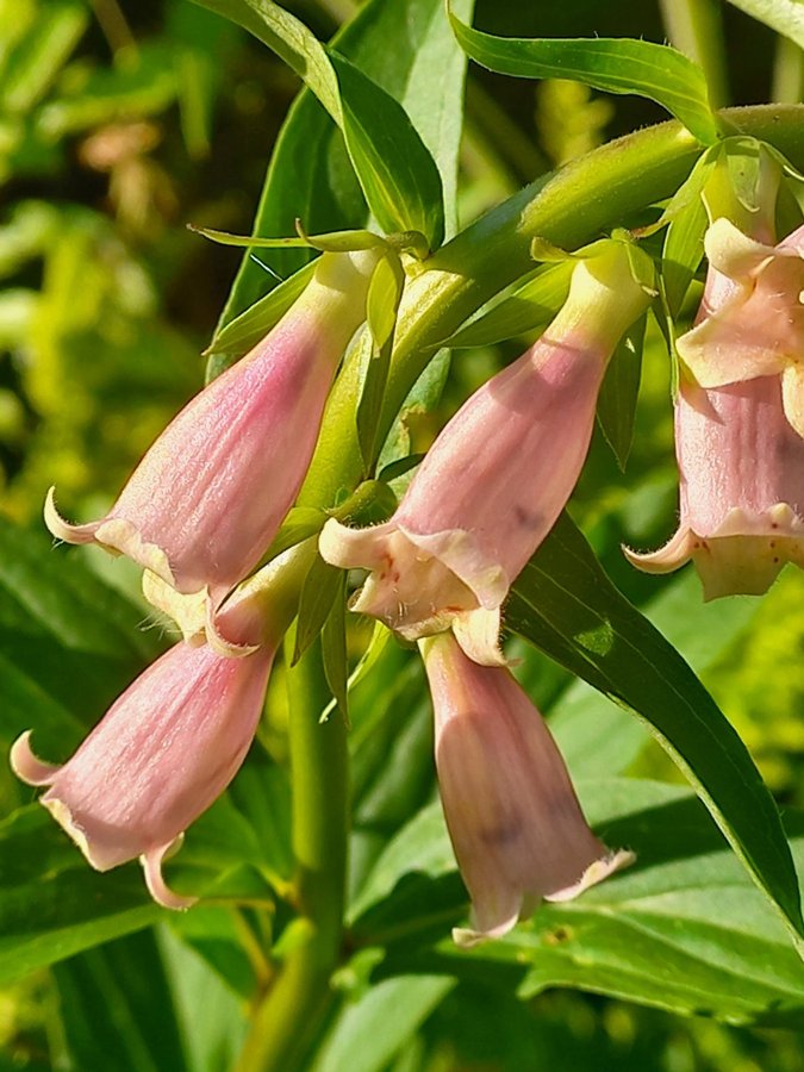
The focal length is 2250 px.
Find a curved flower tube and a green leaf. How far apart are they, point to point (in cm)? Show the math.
Curved flower tube: pixel (494, 474), depth ~ 19.4 cm
Green leaf: pixel (603, 69), depth ~ 19.5 cm
Offset in the image plane ~ 3.6 cm
Depth offset = 19.5 - 19.4 = 0.1 cm
Straight-line distance = sqrt(offset in the image plane**2 + depth offset**2) = sqrt(3.6**2 + 0.1**2) = 3.6 cm
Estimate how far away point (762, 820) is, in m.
0.200
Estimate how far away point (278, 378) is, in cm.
20.3
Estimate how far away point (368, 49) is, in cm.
25.7
